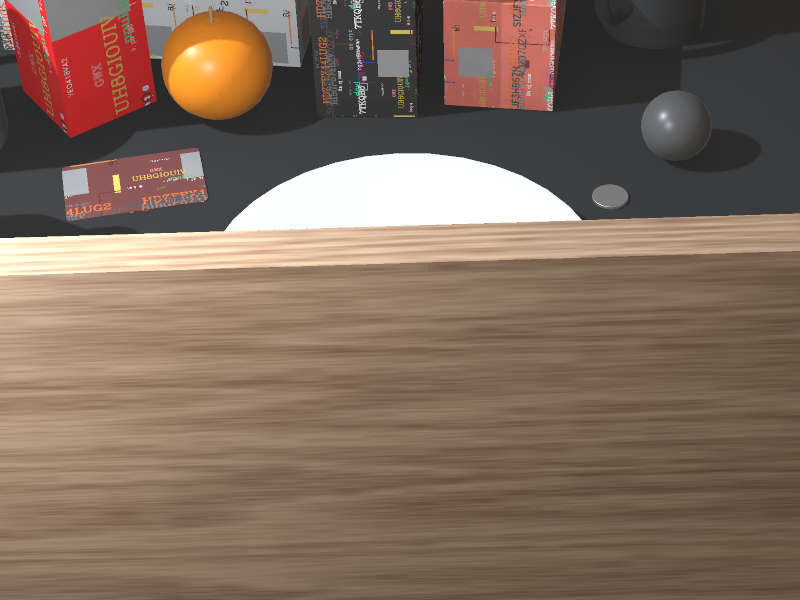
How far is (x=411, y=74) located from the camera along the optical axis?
1094 mm

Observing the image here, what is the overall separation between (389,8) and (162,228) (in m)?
0.192

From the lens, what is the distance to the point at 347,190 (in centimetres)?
104.4

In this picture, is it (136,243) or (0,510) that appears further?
(0,510)

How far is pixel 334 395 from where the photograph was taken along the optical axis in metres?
0.646

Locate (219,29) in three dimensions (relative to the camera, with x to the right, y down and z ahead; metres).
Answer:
(-0.112, -0.168, 1.082)

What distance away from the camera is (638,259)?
1.976ft

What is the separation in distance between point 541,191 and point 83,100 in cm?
29.9

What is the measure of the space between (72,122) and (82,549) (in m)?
0.460

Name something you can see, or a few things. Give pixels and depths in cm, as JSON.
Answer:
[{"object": "card", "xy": [133, 184], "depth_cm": 107.3}, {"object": "coin", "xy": [610, 196], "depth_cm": 104.9}]

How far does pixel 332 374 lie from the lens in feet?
2.094

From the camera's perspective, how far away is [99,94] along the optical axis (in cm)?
110.5

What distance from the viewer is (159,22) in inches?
45.35

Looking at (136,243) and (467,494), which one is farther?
(467,494)

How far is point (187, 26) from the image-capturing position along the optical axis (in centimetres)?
108.9

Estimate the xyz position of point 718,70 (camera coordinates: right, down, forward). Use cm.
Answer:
(20.9, -15.1, 114.5)

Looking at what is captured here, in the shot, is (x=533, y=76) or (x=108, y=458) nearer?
(x=108, y=458)

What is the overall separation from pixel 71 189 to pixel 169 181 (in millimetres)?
60
